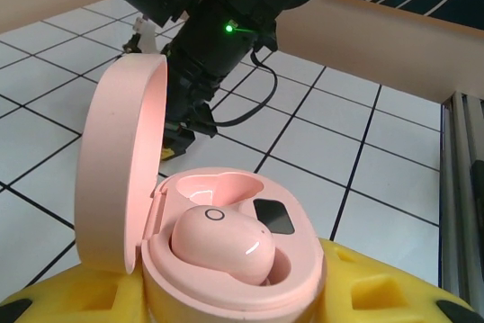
If a scanner read the photo column by column starting from the left, which would it reach first: the earbud seen at (219, 238) or the lid seen at (118, 166)?
A: the earbud B: the lid
=> B
Is the pale pink charging case seen at (126, 218) neither left of the centre nor in the exact middle of the photo?
A: no B: yes
=> A
With y pointing up, when moving the mouse from the earbud seen at (219, 238) to the lid seen at (118, 166), is the vertical offset positive or negative?
A: negative B: positive
=> B
If the earbud seen at (219, 238) is tapped gently on its right side as the camera sees it, so it shifts a bit, are the lid seen at (118, 166) and the earbud seen at (219, 238) further apart or closer together afterwards?
A: further apart B: closer together
=> B
